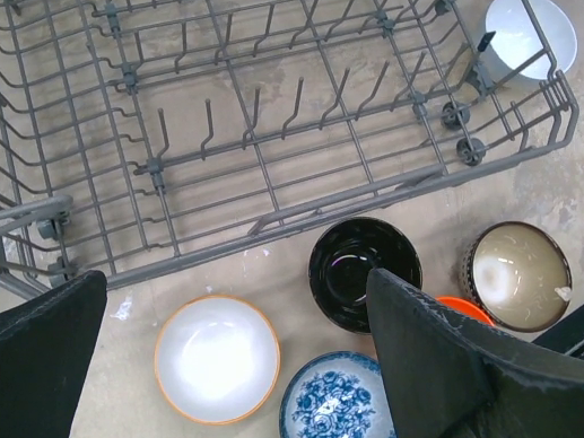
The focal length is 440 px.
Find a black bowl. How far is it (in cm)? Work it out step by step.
Position in the image: (360, 244)
Edges: (319, 306), (403, 233)
Apparent size = sqrt((403 - 319)^2 + (306 - 233)^2) = 111 px
Actual size ≈ 11.1 cm
Depth = focal length * actual size / apparent size = 440 * 11.1 / 111 = 44.0 cm
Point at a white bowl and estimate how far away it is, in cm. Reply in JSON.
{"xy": [217, 345], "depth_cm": 43.3}
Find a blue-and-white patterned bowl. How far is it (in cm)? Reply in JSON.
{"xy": [336, 421], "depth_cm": 43.4}
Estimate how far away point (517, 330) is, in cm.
43.3
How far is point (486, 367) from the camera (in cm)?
7.3
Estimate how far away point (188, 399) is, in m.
0.406
